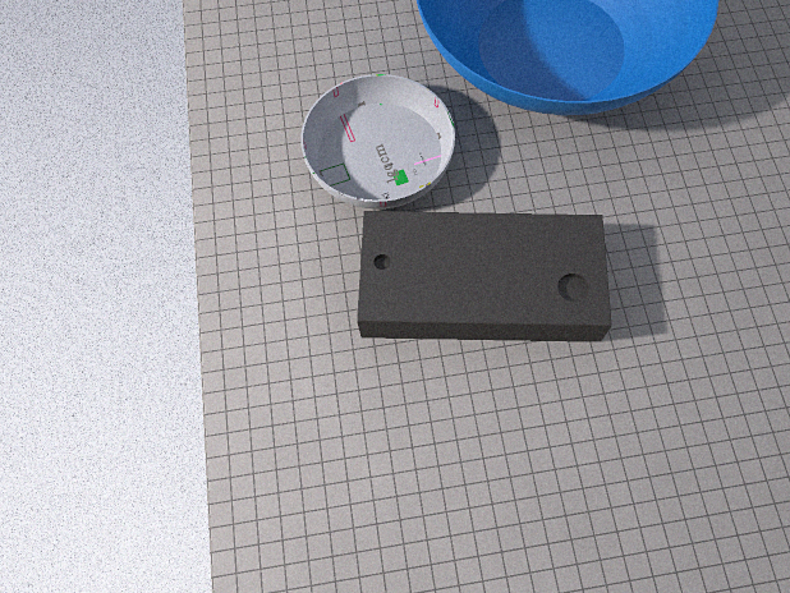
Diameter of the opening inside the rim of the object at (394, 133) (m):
0.097
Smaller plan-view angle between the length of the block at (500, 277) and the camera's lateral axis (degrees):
2
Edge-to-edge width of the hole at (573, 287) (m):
0.018
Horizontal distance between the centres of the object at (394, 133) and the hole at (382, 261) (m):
0.094
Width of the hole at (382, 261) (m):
0.010
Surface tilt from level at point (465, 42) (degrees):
38
